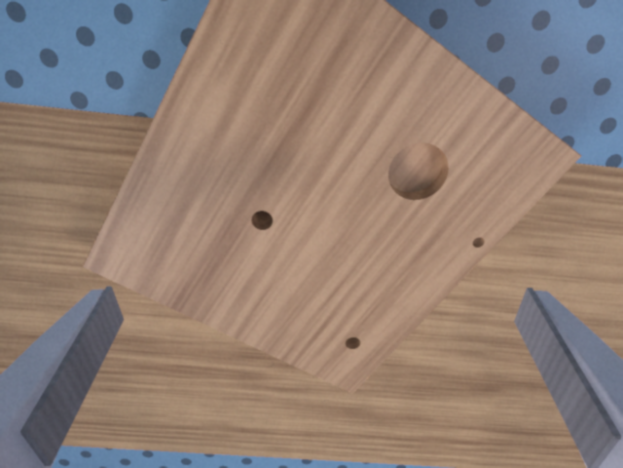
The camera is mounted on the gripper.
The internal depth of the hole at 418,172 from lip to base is 1.0 centimetres.
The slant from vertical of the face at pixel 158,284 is 90 deg.
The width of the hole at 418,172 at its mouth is 2.8 centimetres.
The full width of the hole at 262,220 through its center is 1.1 centimetres.
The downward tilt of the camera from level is 62 deg.
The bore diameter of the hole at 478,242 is 0.6 centimetres.
